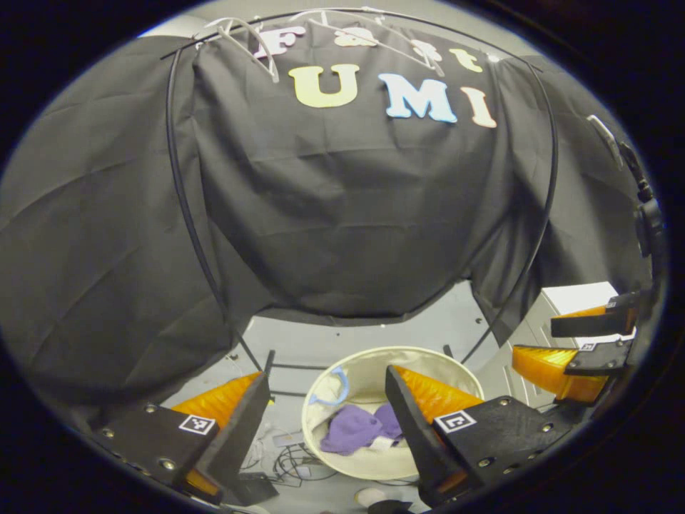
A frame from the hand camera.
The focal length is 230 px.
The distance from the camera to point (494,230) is 97 centimeters.
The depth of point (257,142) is 79 centimeters.
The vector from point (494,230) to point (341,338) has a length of 104 centimeters.
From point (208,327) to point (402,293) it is 102 centimeters.
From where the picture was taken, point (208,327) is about 96 centimeters away.
